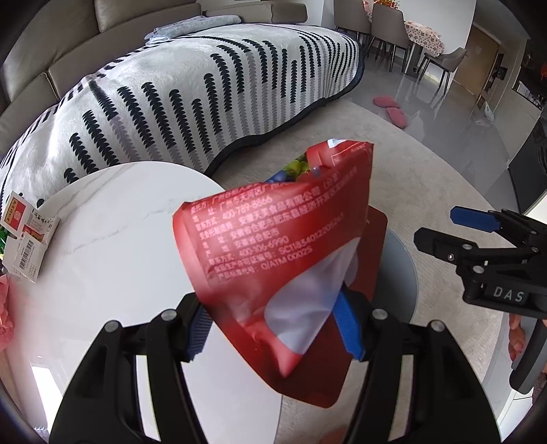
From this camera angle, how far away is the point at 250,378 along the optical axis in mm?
109

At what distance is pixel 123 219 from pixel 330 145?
0.622 ft

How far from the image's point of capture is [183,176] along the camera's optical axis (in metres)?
0.193

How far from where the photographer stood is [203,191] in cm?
18.4

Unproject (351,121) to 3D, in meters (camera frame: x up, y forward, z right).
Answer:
(0.517, 0.945, 0.396)

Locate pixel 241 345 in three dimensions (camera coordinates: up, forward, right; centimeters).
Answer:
(-6.0, 8.8, -1.6)

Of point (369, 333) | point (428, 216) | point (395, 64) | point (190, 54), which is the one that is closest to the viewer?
point (369, 333)

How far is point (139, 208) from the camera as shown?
0.567ft

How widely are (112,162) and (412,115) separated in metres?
1.712

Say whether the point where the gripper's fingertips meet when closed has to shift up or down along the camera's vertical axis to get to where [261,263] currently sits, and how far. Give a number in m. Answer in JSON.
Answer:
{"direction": "up", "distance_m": 0.020}

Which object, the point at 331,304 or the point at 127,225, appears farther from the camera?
the point at 127,225

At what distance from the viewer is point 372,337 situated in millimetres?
63

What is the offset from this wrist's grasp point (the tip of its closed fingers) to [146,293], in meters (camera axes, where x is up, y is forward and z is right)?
(-0.021, 0.003, -0.099)

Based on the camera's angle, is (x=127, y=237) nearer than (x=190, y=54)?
Yes

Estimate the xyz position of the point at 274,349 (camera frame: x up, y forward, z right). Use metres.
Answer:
(-0.062, 0.088, 0.000)

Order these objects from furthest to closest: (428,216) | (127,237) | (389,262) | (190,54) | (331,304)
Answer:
(428,216) → (190,54) → (389,262) → (127,237) → (331,304)

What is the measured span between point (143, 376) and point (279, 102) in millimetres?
765

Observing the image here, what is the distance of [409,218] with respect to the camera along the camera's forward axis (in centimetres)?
65.8

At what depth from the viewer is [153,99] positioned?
0.327 m

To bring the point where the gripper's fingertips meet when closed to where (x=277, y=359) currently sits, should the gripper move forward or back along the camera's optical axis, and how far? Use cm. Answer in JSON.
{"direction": "back", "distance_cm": 4.1}

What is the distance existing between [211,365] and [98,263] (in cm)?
13.7

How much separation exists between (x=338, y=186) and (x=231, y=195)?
3.6 cm

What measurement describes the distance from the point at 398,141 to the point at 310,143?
51.0 centimetres

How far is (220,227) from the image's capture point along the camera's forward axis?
70mm

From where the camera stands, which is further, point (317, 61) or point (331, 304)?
point (317, 61)

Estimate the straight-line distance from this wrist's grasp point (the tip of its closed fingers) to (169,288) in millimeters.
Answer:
80

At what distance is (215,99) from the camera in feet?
1.475
